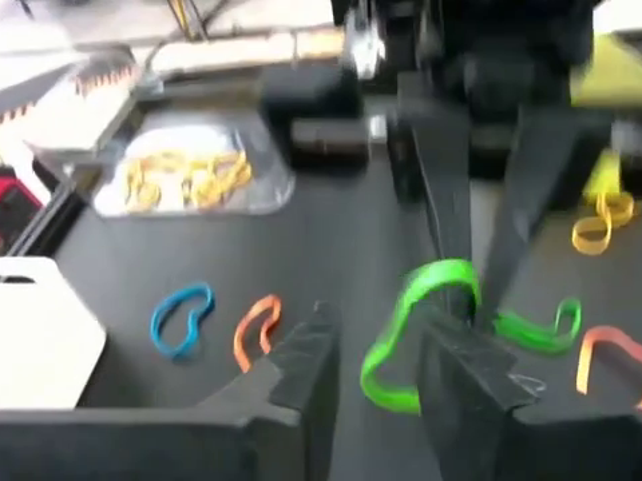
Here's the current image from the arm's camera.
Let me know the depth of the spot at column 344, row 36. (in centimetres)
Approximately 62.6 cm.
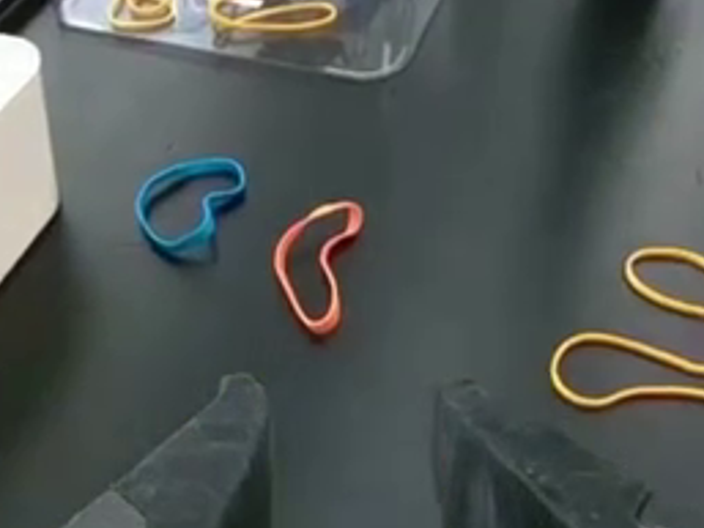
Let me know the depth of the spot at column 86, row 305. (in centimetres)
Approximately 38.7 cm.
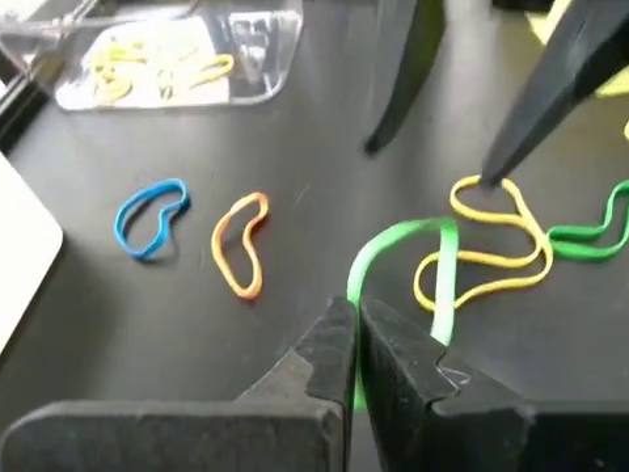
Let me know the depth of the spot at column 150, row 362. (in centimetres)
Approximately 23.8 cm.
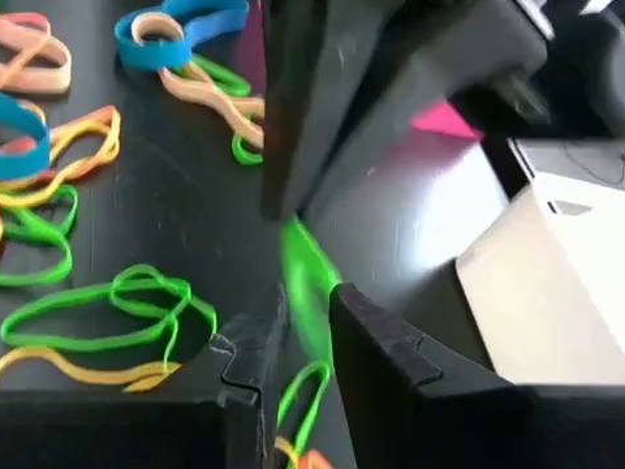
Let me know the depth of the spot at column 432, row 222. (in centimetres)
Approximately 34.2 cm.
